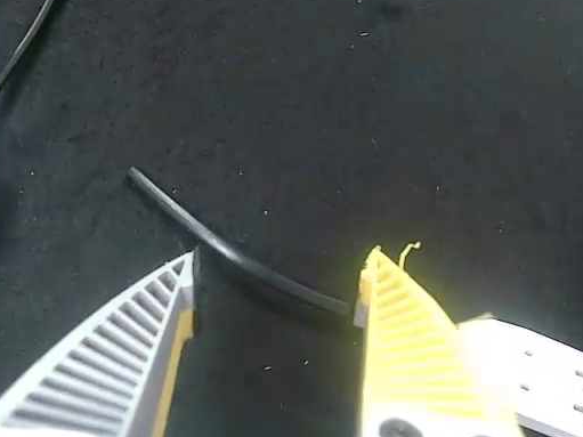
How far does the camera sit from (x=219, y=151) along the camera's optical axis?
203mm

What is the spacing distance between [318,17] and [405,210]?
0.346 feet

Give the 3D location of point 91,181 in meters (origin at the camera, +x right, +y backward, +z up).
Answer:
(-0.072, -0.182, 0.013)

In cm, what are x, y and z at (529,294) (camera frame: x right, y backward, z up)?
(10.0, -23.1, -3.2)

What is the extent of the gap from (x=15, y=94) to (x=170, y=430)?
0.431 ft

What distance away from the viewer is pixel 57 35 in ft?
0.655

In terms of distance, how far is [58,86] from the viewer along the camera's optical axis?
7.54 inches

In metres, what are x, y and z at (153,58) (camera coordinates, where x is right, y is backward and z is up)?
(-0.057, -0.210, 0.066)

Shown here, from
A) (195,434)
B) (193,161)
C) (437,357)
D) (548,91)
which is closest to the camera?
(437,357)

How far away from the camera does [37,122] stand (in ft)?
0.602

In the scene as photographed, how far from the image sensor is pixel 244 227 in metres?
0.194

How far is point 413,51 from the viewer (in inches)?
10.63

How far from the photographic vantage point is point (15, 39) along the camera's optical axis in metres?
0.192

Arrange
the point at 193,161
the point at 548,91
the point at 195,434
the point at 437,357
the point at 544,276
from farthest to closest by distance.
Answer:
1. the point at 548,91
2. the point at 544,276
3. the point at 193,161
4. the point at 195,434
5. the point at 437,357

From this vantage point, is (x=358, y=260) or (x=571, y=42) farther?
(x=571, y=42)

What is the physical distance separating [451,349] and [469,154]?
0.177 m

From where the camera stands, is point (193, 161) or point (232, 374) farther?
point (193, 161)

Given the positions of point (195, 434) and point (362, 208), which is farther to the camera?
point (362, 208)

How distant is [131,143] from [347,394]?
12.1 centimetres

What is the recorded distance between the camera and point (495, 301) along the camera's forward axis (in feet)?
0.737

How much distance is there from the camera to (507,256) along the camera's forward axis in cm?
23.7

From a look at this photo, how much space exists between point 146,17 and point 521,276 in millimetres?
196

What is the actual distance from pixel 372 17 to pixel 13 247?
20.1 cm
